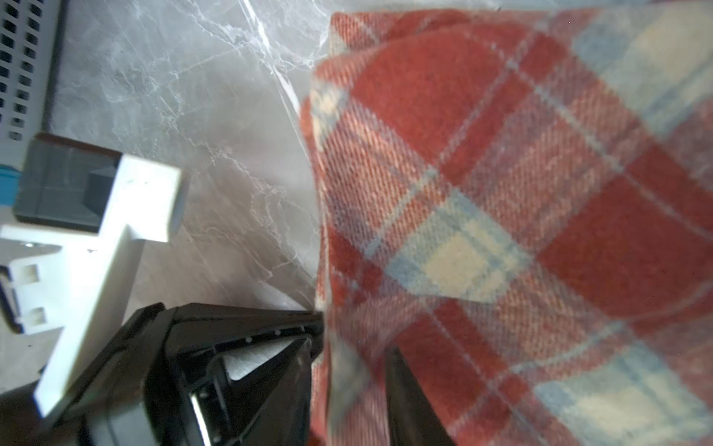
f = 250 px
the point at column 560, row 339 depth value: 9.7 cm
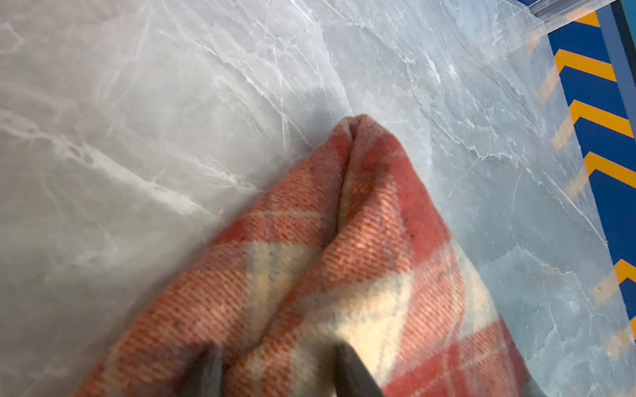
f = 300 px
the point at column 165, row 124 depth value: 10.6 cm
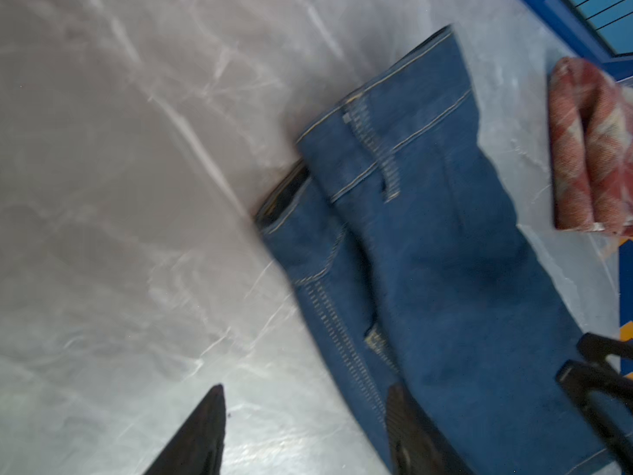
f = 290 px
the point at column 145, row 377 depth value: 14.0 cm
